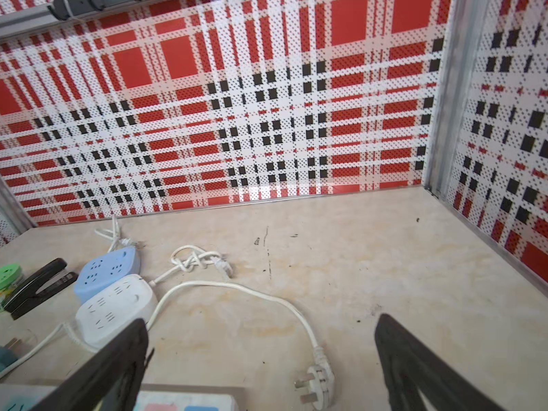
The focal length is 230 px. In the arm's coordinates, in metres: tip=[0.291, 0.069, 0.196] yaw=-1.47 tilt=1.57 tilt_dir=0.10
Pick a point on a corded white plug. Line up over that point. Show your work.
Corded white plug: at (319, 378)
Going straight down, the gripper lands: below the picture
Error right in the picture ~ 0.033 m
Error up in the picture ~ 0.062 m
Picture right, in the arm's axes = (cos(yaw), sin(yaw)) = (cos(-1.47), sin(-1.47)) = (0.101, -0.995)
Picture up, in the arm's axes = (-sin(yaw), cos(yaw)) = (0.995, 0.101)
Move = error right * picture right + error up * picture up = 0.033 * (0.101, -0.995) + 0.062 * (0.995, 0.101) = (0.065, -0.027) m
Goal = tip + move = (0.291, 0.069) + (0.065, -0.027) = (0.356, 0.042) m
Distance to move = sqrt(0.065**2 + (-0.027)**2) = 0.070 m
Lined up before moving (within 0.02 m)? 0.070 >= 0.02, so no
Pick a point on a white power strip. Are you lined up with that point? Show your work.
White power strip: at (125, 301)
Going straight down, the gripper lands: below the picture
Error right in the picture ~ -0.228 m
Error up in the picture ~ 0.187 m
Picture right, in the arm's axes = (cos(yaw), sin(yaw)) = (cos(-1.47), sin(-1.47)) = (0.101, -0.995)
Picture up, in the arm's axes = (-sin(yaw), cos(yaw)) = (0.995, 0.101)
Move = error right * picture right + error up * picture up = -0.228 * (0.101, -0.995) + 0.187 * (0.995, 0.101) = (0.163, 0.246) m
Goal = tip + move = (0.291, 0.069) + (0.163, 0.246) = (0.454, 0.315) m
Distance to move = sqrt(0.163**2 + 0.246**2) = 0.295 m
Lined up (within 0.02 m)? 0.295 >= 0.02, so no
